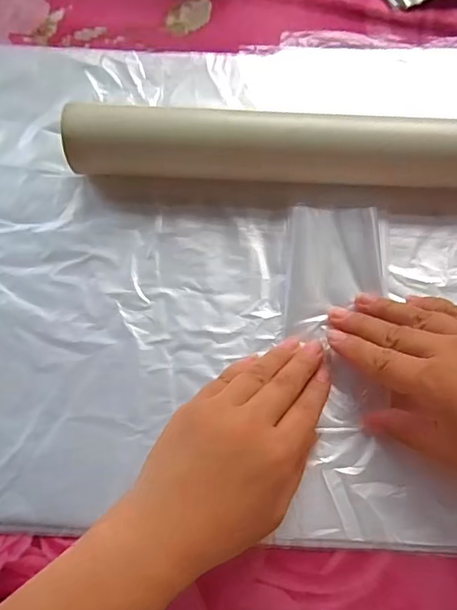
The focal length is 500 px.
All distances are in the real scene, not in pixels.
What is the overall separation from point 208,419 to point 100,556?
77 millimetres

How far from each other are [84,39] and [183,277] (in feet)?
0.590

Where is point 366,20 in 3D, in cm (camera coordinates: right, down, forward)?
(9.5, -19.0, 35.7)

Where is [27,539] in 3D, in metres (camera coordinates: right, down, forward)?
(-0.117, 0.137, 0.285)

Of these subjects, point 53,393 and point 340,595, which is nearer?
point 340,595

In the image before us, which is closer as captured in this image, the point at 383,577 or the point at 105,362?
the point at 383,577

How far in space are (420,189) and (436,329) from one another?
10.2cm

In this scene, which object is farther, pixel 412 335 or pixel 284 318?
pixel 284 318

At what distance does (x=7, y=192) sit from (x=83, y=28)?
12.6 cm

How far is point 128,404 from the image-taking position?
0.301 metres

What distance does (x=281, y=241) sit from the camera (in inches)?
12.23

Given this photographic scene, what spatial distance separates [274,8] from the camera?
367mm

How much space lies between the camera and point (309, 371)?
279 mm

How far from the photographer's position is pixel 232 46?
358mm

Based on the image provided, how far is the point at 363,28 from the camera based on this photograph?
356 millimetres

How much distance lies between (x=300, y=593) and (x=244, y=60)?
0.338m

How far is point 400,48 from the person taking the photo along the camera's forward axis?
13.69 inches

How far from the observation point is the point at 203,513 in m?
0.214

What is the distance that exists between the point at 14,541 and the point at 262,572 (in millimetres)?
145

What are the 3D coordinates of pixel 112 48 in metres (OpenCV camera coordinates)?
(-0.075, -0.168, 0.366)

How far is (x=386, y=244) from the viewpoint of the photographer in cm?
31.1
